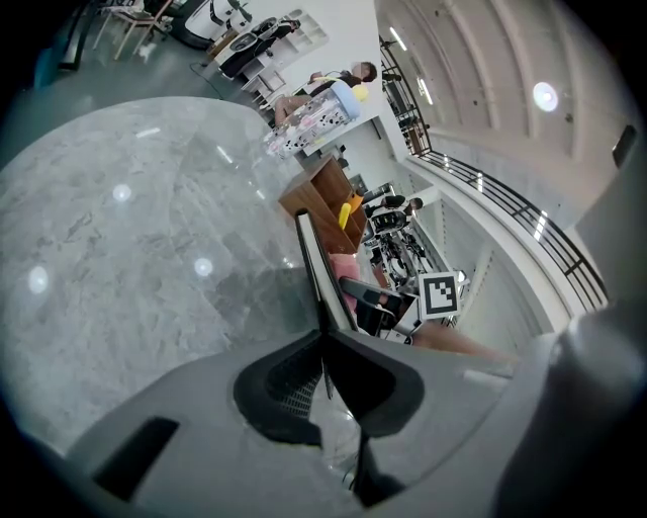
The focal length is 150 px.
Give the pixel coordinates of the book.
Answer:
[316, 264]

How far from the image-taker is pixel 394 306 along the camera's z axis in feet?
0.712

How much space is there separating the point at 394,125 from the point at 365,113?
165.6cm

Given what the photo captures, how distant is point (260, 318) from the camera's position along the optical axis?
149 mm

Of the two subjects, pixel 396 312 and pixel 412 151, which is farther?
pixel 412 151

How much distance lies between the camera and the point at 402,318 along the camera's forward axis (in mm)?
194

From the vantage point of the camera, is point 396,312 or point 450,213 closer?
point 396,312

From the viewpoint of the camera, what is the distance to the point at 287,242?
24.3 centimetres

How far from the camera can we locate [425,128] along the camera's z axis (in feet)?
11.397

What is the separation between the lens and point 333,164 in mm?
303

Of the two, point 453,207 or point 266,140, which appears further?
point 453,207

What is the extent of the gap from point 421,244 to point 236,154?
10.265 feet

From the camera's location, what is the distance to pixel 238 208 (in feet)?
0.573

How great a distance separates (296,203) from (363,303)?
0.203 metres

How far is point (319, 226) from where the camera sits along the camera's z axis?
294 millimetres

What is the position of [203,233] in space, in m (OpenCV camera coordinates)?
(-0.117, -0.020, 0.126)

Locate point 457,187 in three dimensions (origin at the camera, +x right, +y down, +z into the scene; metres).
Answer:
(2.640, -1.320, 2.316)

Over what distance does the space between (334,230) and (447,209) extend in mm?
4132
